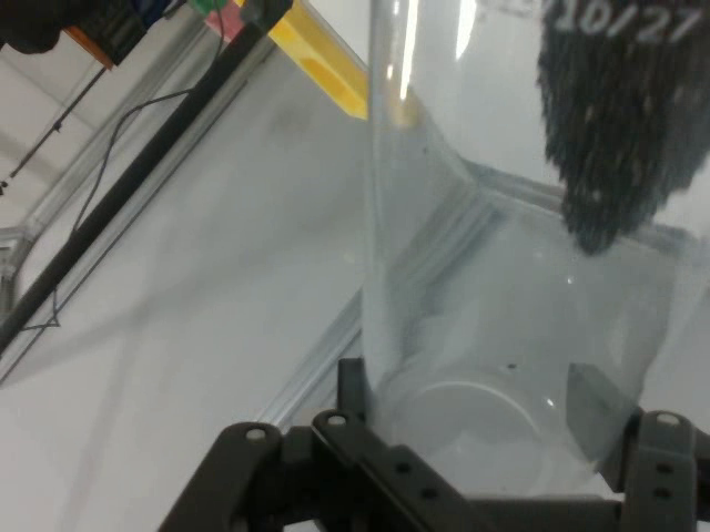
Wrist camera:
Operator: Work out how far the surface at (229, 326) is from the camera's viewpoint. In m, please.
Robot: Roughly 1.371 meters
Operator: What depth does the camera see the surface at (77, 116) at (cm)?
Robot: Roughly 467.8 centimeters
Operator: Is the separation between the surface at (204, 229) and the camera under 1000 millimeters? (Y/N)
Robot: N
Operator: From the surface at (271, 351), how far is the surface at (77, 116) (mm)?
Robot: Roughly 4077 millimeters
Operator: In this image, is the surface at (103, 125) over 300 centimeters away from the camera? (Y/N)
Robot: Y
